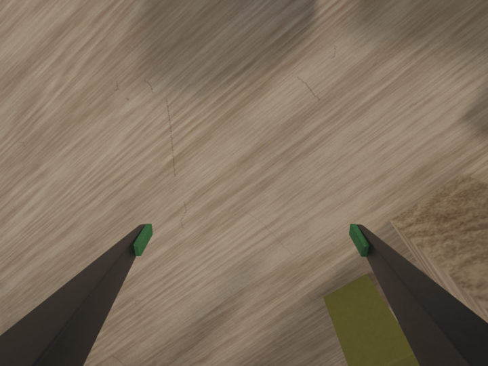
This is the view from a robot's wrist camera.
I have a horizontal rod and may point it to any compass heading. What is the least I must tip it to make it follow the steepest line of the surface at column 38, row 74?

0 deg

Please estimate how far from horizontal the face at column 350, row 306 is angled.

90 deg

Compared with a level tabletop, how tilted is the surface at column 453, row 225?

90 deg

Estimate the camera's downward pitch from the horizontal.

75 deg

